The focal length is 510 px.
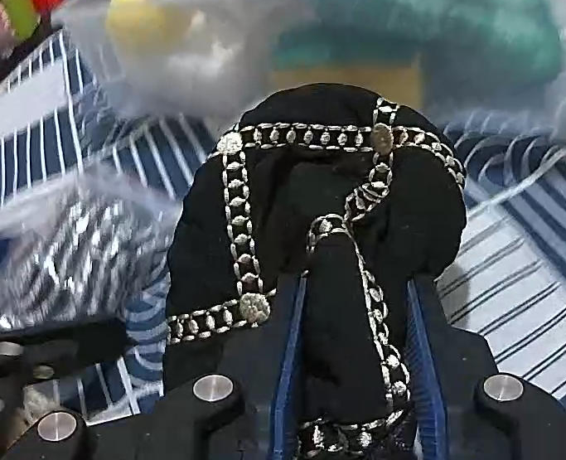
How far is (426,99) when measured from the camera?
0.20 meters

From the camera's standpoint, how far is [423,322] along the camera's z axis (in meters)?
0.10

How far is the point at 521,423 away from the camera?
0.07 meters

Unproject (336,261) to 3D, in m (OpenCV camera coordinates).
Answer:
(0.012, 0.007, 0.116)

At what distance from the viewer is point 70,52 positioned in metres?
0.36

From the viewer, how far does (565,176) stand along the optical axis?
0.18 m

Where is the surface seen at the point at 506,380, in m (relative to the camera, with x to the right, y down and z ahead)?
(0.035, 0.026, 0.076)

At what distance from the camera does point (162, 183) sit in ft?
0.78

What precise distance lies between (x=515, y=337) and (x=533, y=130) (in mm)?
92

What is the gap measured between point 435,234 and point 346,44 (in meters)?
0.10

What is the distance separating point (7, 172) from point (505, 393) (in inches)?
11.51

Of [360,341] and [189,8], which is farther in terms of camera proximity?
[189,8]

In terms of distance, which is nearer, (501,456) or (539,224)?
(501,456)

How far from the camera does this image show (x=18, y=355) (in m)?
0.14

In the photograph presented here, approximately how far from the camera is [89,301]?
182 millimetres

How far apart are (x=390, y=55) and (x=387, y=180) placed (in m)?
0.07

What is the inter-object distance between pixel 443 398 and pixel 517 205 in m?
0.12

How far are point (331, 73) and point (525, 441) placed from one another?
0.17 metres

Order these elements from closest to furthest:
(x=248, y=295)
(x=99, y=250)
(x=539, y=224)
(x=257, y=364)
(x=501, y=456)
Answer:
(x=501, y=456) < (x=257, y=364) < (x=248, y=295) < (x=539, y=224) < (x=99, y=250)

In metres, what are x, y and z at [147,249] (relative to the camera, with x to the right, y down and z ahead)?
(-0.053, 0.008, 0.198)

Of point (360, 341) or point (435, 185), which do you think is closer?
point (360, 341)

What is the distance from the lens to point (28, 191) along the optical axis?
259mm

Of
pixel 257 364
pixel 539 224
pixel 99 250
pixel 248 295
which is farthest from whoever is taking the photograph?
pixel 99 250
